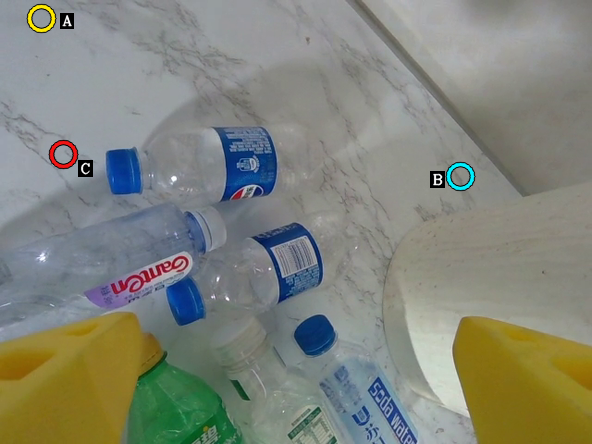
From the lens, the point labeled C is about 25 cm away.
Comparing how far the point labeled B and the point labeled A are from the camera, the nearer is the point labeled A.
